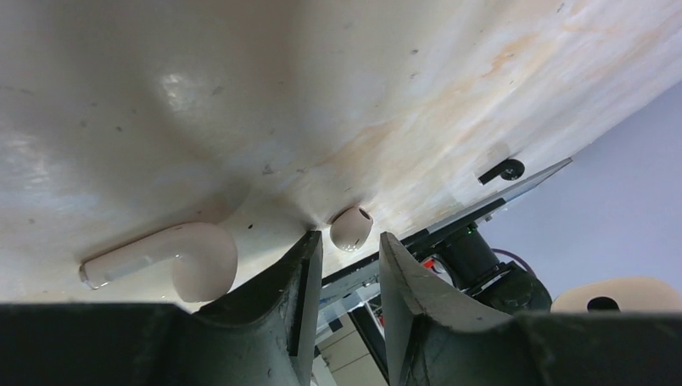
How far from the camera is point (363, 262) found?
335 millimetres

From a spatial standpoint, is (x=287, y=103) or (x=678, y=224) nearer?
(x=287, y=103)

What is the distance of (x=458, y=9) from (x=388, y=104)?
0.03 meters

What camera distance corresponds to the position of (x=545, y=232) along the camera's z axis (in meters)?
0.68

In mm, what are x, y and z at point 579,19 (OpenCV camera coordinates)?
(70, -51, 105)

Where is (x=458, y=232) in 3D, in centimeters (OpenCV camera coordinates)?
(14.5, 4.8, 45.1)

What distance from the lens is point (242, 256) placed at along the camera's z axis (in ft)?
0.42

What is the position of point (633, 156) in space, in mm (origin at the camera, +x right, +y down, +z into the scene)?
(446, -56, 546)

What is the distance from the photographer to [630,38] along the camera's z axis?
15.2 centimetres

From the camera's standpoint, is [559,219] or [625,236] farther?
[559,219]

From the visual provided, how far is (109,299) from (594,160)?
0.69 meters

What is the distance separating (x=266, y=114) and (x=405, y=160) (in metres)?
0.08

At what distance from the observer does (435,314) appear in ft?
0.23

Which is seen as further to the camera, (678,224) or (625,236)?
(625,236)

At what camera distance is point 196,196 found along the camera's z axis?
0.08 meters

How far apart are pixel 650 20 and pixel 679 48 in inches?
5.59

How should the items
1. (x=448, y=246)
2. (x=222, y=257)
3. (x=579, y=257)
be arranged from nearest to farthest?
(x=222, y=257) → (x=448, y=246) → (x=579, y=257)

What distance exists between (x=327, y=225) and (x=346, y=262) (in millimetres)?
127

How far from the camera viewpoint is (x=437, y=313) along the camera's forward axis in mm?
69

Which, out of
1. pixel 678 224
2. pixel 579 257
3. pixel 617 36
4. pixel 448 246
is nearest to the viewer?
pixel 617 36

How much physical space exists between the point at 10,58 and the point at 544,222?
763 millimetres

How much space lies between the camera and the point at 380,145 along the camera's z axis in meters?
0.11

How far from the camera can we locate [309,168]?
0.10m
